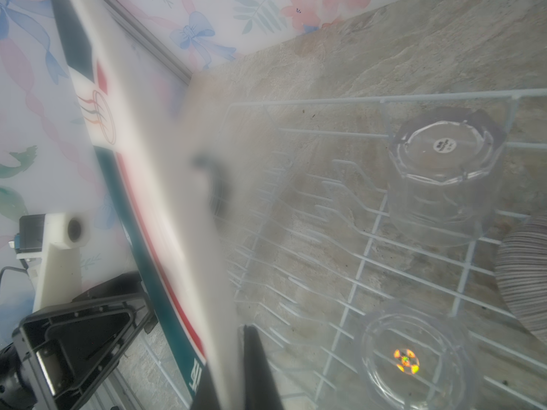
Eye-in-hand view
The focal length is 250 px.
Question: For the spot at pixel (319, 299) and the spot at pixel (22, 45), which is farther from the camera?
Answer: spot at pixel (22, 45)

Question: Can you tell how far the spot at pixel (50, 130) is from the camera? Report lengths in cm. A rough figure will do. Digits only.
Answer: 46

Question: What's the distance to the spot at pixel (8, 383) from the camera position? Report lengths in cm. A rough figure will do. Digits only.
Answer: 16

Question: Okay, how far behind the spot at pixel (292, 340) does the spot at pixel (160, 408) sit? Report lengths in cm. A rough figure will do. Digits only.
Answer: 7

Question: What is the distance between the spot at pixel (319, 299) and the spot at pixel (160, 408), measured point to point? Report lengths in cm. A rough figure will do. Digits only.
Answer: 33

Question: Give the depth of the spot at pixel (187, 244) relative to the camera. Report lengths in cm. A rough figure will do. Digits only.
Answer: 6

